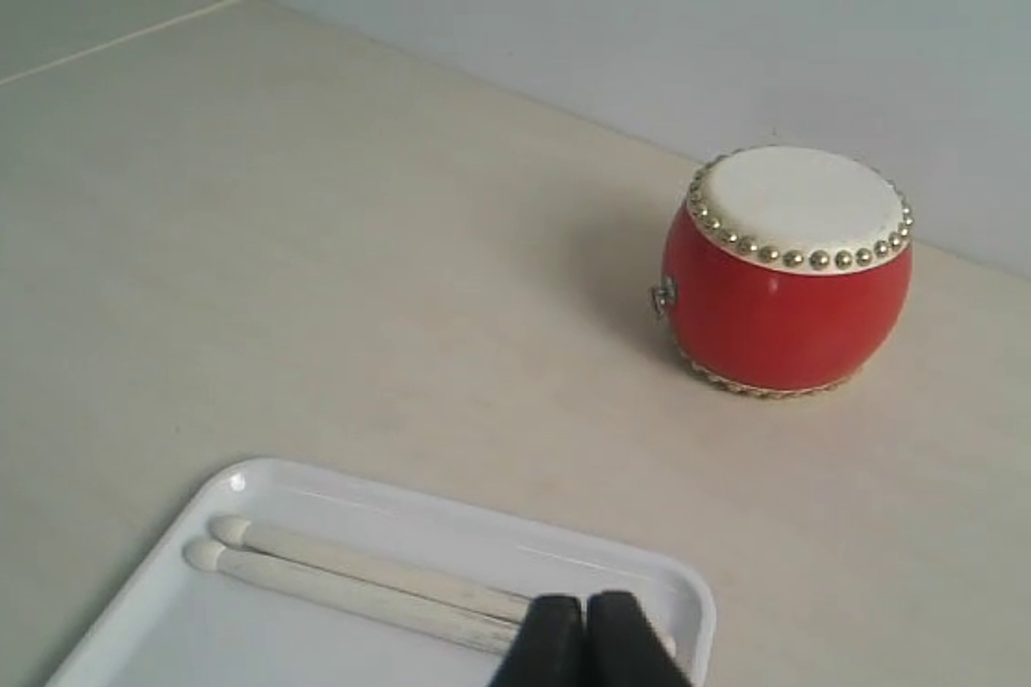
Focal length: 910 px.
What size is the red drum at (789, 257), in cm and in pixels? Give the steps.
True size ≈ 15.0 cm
Endpoints: (744, 394), (824, 151)
Apparent size = √((824 − 744)² + (394 − 151)²) = 256 px
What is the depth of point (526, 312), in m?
0.590
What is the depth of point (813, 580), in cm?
44.6
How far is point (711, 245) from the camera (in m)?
0.494
